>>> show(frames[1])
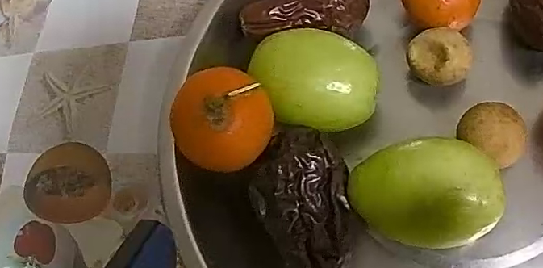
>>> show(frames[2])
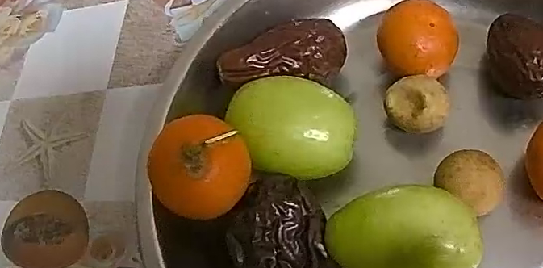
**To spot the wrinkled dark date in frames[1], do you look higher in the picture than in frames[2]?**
Yes

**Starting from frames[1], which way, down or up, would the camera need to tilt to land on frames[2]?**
Up

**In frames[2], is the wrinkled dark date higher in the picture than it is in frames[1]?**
No

